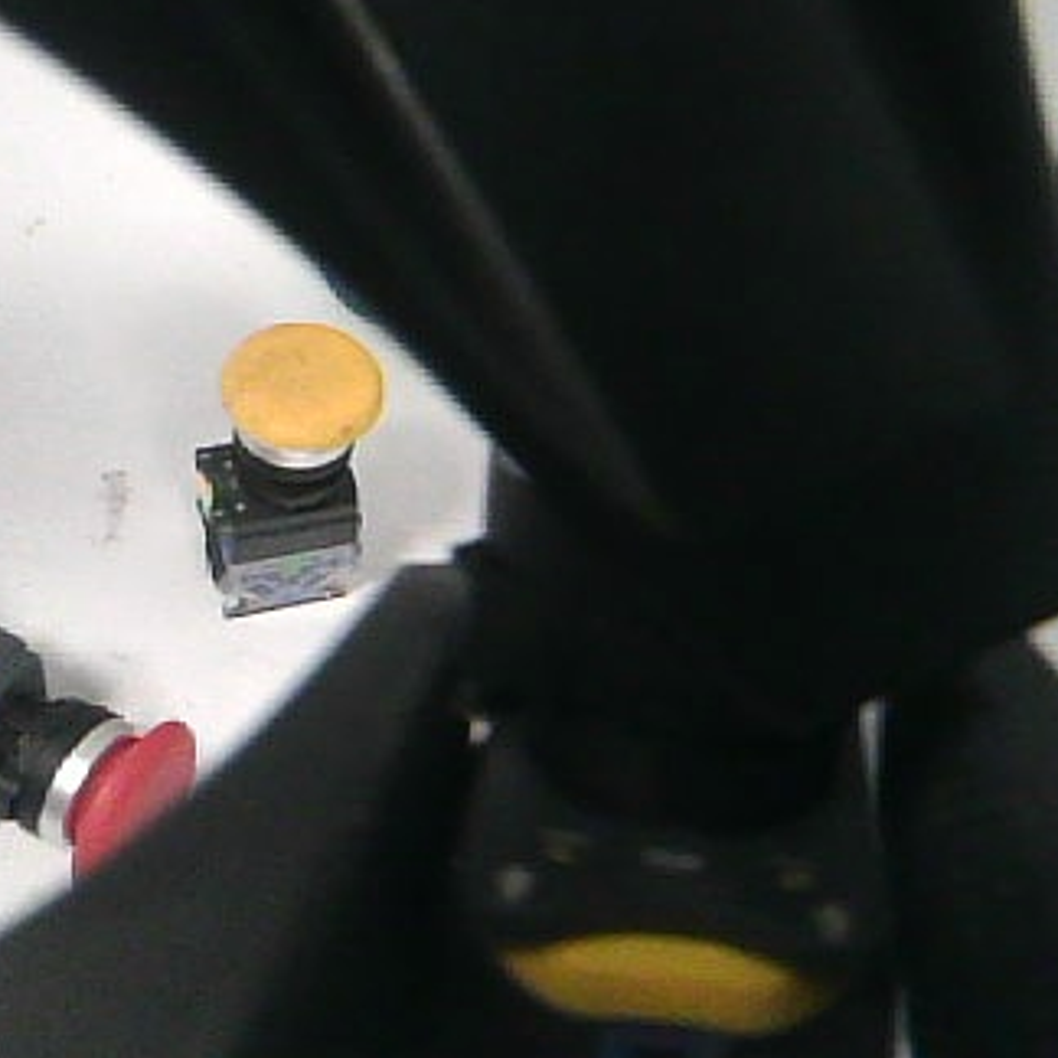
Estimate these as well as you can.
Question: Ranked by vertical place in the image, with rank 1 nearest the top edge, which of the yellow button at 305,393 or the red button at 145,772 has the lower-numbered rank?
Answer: the yellow button

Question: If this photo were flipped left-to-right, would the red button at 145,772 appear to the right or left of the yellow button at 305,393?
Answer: right

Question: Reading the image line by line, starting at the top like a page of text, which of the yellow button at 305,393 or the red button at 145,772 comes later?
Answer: the red button

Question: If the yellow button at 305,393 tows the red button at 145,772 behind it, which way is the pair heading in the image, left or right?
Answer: right

